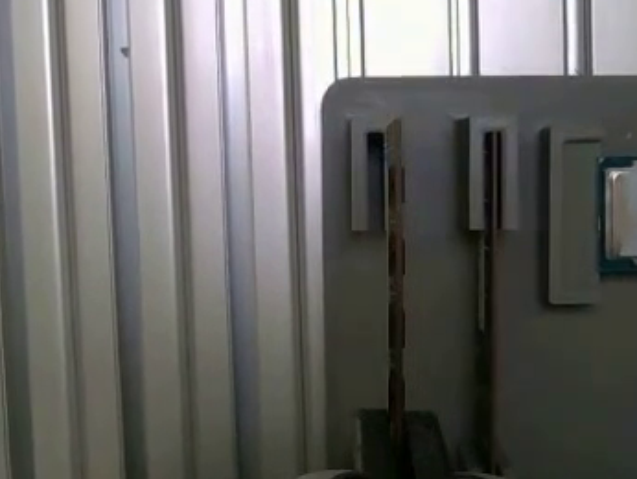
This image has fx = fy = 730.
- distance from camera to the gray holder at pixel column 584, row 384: 24.6 centimetres
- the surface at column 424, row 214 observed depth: 24.1 centimetres
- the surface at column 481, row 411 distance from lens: 24.7 centimetres
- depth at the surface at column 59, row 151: 25.0 centimetres
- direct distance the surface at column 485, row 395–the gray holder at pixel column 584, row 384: 3.4 centimetres
